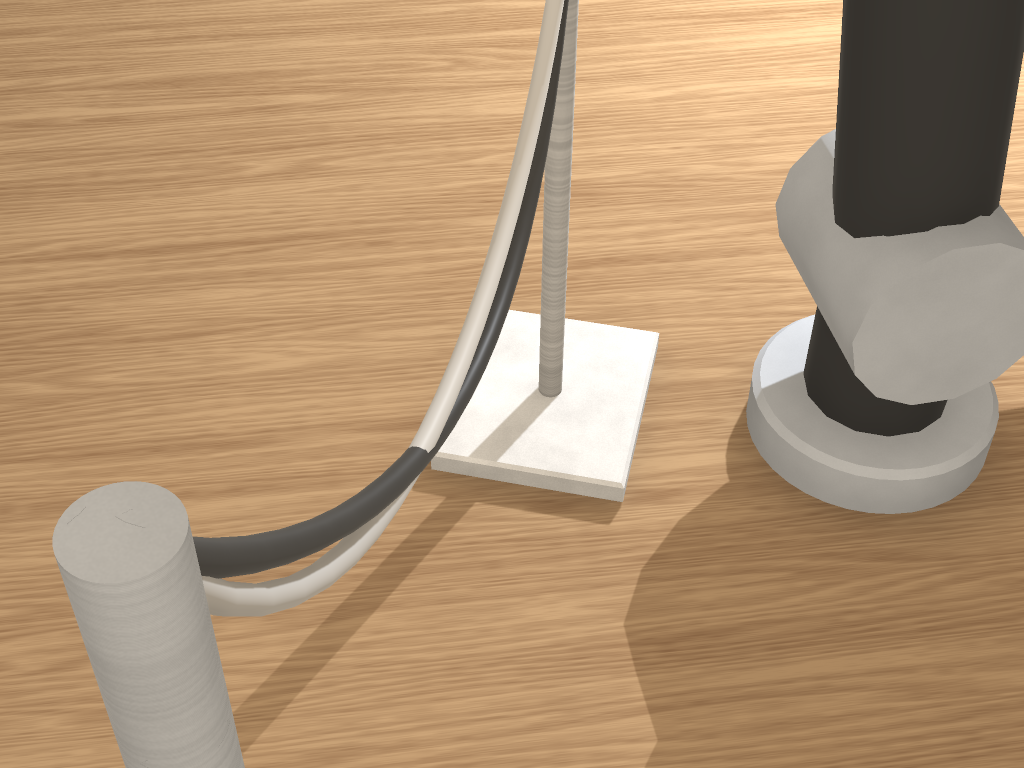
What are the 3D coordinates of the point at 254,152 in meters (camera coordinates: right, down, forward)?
(-0.182, -0.164, 1.023)

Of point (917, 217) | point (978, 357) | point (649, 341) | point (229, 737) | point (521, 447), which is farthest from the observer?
point (649, 341)

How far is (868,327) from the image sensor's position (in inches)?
27.20

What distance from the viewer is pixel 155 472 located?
80.3cm

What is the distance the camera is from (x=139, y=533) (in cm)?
26.2

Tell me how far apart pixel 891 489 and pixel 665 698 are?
0.567 feet

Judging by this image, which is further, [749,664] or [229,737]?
[749,664]

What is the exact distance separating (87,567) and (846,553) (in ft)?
1.87

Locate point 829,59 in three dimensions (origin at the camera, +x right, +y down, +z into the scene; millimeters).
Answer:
(246, -251, 1118)

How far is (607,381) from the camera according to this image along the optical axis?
32.91 inches

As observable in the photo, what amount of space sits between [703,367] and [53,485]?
38.0 centimetres

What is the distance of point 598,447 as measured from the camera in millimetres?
798

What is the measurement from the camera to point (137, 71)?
1098 millimetres

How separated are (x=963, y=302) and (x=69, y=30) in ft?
2.50

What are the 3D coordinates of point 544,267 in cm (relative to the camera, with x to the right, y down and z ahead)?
(1.7, -6.2, 76.3)

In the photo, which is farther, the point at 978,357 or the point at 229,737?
the point at 978,357

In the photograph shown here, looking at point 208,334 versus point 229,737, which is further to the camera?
point 208,334

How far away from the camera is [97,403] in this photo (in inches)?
33.12

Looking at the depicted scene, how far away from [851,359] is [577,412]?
171 millimetres

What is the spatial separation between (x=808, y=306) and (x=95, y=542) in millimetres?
702

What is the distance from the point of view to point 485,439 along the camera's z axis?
0.80m

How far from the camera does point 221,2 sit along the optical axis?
3.851ft

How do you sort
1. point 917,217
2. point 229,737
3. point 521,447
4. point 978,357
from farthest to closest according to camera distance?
point 521,447, point 978,357, point 917,217, point 229,737
